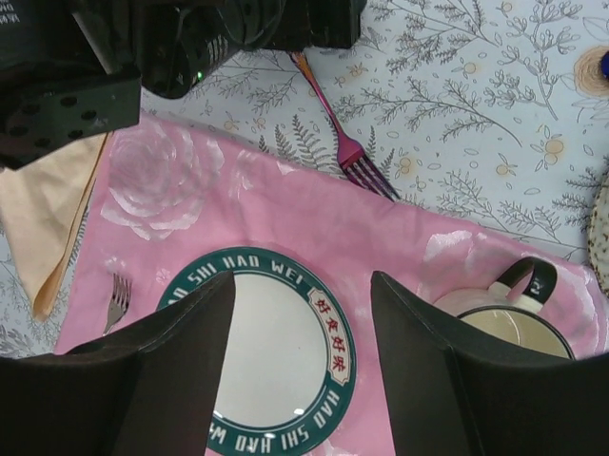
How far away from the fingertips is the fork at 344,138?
21.1 centimetres
